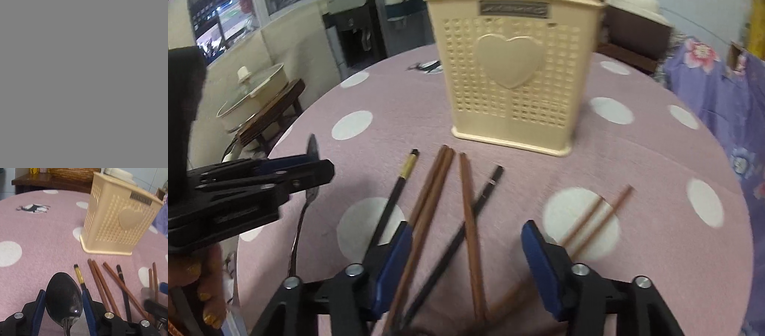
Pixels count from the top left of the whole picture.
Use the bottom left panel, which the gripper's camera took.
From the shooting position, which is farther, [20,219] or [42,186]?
[42,186]

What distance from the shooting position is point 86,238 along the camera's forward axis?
0.254 meters

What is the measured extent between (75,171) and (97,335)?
806 millimetres

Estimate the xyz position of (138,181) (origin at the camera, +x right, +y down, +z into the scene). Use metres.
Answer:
(0.590, -0.724, 1.034)

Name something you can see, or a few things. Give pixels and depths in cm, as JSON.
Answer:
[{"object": "spoon", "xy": [64, 299], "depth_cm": 10.3}]

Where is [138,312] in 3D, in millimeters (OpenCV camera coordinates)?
(105, 106, 189)

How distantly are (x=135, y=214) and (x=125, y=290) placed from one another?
0.456 ft

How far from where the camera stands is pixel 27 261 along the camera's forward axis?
206mm

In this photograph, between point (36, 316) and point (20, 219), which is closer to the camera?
point (36, 316)

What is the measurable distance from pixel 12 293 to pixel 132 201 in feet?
0.803

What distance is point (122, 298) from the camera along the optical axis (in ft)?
0.666

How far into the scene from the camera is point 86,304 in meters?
0.100

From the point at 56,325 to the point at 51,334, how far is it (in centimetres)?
1.6

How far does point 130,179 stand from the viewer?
0.627 metres

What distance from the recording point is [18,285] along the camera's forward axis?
167 millimetres

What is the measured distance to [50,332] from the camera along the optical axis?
0.132 m

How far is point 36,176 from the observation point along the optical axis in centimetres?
74.8
